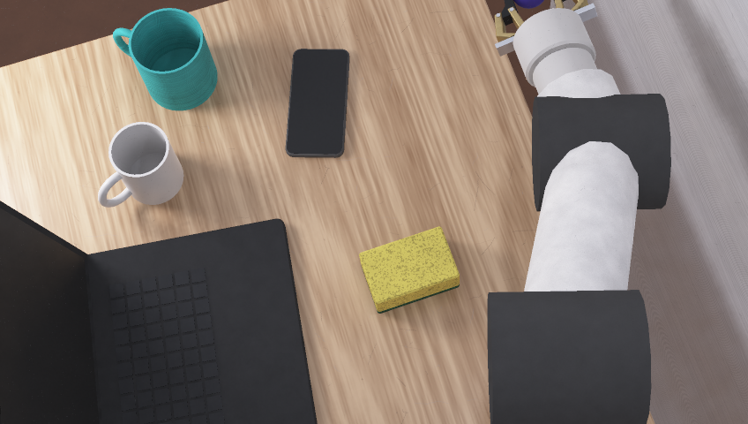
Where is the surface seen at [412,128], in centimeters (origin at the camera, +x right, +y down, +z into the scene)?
(4.6, -10.0, 146.9)

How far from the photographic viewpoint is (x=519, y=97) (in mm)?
1476

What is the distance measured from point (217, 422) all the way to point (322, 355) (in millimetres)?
137

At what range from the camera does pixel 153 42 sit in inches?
58.66

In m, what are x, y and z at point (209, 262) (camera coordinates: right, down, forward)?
(-0.190, 0.059, 1.407)

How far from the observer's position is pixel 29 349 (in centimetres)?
123.1

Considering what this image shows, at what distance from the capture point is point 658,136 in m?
1.109

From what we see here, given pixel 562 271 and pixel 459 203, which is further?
pixel 459 203

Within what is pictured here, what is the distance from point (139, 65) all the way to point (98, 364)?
13.63 inches

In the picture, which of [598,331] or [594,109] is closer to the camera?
[598,331]

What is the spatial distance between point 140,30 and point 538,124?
1.822ft

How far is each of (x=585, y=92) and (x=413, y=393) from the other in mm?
399

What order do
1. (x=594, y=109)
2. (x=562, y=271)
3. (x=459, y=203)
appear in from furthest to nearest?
(x=459, y=203) → (x=594, y=109) → (x=562, y=271)

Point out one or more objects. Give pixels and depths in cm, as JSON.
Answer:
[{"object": "sponge", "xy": [409, 269], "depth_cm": 135.9}]

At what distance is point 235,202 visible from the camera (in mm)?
1447

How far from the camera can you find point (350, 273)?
1.403 meters

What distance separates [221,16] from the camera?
1547 millimetres

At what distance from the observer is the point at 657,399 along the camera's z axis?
1913 millimetres
